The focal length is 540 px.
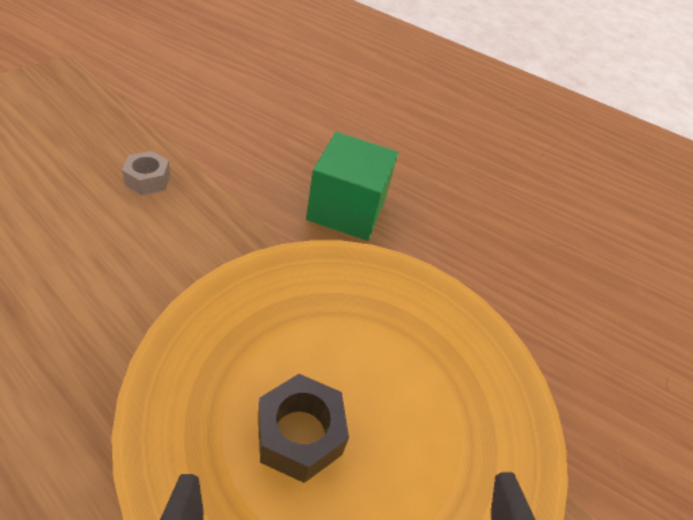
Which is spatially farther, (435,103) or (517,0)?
(517,0)

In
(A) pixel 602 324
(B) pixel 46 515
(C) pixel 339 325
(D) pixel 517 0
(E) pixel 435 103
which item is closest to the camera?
(B) pixel 46 515

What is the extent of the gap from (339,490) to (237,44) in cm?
40.1

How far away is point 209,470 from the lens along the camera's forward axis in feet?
0.787

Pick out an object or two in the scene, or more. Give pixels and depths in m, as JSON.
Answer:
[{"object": "cube", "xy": [351, 184], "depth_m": 0.328}, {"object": "plate", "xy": [363, 340], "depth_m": 0.300}, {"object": "nut", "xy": [307, 402], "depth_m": 0.260}]

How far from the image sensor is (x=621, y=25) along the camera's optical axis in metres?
2.227

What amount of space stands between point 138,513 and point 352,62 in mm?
415

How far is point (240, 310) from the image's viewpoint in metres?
0.290

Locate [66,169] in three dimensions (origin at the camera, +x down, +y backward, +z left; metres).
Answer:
(-0.059, -0.356, 0.183)

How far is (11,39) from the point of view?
1.455 ft

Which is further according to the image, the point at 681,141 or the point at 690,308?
the point at 681,141

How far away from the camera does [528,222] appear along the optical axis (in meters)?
0.395

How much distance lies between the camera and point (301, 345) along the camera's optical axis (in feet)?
0.958

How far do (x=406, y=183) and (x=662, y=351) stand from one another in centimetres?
20.0

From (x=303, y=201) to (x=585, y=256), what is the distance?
20.0 centimetres

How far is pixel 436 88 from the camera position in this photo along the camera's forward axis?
49.7 centimetres

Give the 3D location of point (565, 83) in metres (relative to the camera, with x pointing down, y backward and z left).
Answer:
(-0.593, -1.826, -0.734)

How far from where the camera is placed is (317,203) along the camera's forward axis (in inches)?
13.67
